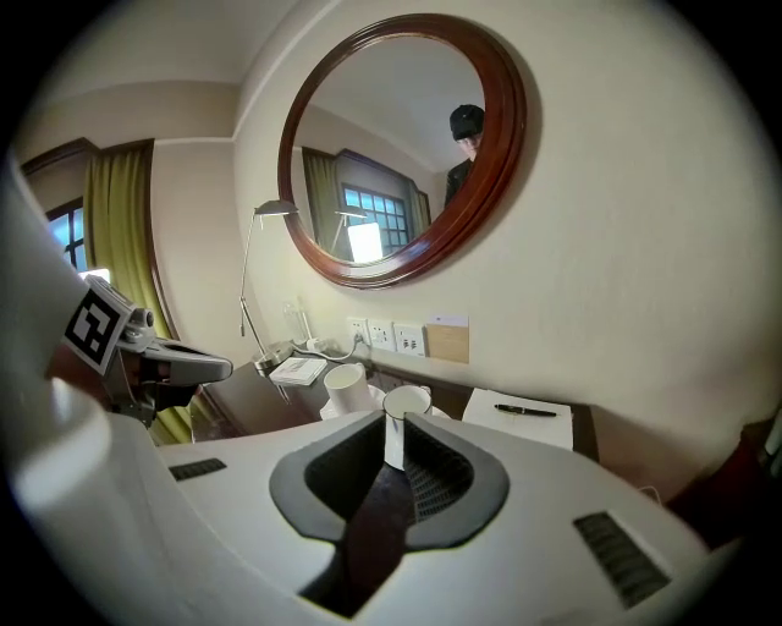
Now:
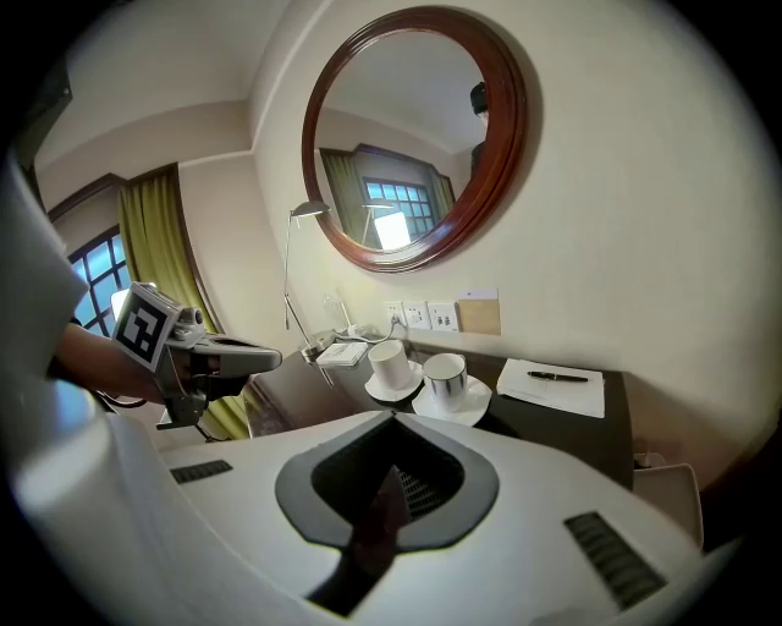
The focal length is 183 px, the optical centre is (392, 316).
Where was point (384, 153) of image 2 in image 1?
[365, 159]
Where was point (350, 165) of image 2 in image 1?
[330, 169]
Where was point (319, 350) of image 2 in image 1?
[274, 363]
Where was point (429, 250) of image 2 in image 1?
[401, 267]
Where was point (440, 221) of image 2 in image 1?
[415, 239]
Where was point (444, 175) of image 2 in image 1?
[422, 192]
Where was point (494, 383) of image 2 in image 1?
[460, 415]
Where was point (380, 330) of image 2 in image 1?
[342, 346]
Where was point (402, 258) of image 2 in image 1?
[372, 274]
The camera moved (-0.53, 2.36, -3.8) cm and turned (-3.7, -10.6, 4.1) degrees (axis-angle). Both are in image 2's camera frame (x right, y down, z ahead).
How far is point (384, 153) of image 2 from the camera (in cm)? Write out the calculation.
Match in image 1: (365, 159)
Lens distortion: too large to triangulate
Depth ≈ 38.2 cm
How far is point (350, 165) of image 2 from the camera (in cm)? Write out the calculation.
Match in image 1: (330, 169)
Lens distortion: too large to triangulate
Depth ≈ 47.2 cm
